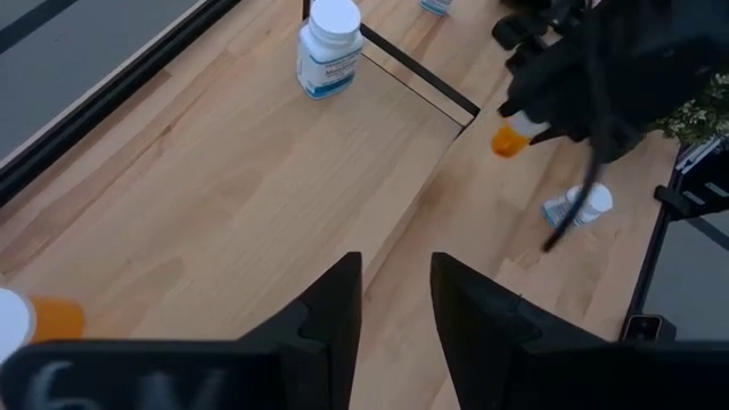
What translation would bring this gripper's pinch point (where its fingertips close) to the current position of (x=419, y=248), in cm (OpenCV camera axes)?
(6.0, 3.5, 37.8)

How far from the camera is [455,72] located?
585mm

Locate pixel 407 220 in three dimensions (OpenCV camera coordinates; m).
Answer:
(0.054, 0.016, 0.496)

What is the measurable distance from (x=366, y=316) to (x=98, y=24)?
1.574 meters

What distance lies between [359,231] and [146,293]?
0.562 ft

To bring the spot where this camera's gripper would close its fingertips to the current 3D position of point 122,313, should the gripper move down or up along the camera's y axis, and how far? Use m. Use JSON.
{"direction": "down", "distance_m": 0.058}

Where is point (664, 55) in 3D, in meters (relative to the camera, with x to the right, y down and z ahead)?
(0.186, -0.095, 0.227)

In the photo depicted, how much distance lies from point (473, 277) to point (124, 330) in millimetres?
278

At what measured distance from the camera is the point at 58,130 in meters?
0.418

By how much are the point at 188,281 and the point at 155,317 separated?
0.033 meters

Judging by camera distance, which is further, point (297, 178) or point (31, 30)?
point (31, 30)

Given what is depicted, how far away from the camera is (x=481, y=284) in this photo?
0.082 meters

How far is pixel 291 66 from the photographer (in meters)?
0.356

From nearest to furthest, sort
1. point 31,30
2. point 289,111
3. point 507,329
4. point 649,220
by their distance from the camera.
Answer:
1. point 507,329
2. point 289,111
3. point 649,220
4. point 31,30

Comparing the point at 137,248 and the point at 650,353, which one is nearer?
the point at 650,353

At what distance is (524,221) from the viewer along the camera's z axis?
0.532 meters

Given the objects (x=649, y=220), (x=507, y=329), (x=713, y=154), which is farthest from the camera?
(x=713, y=154)

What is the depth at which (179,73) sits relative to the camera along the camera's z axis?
1.603ft

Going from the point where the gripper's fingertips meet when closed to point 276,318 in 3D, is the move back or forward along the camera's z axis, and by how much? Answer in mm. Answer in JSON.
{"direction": "back", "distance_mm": 43}

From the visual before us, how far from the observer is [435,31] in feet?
1.978

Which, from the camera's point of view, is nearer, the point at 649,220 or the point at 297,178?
the point at 297,178

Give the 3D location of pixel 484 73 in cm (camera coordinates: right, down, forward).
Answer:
(19.2, -21.9, 59.8)

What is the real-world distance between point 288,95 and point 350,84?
0.061 meters

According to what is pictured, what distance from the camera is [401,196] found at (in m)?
0.340

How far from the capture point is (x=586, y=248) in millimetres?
540

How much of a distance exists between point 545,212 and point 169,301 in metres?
0.492

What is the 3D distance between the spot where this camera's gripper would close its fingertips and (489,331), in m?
0.044
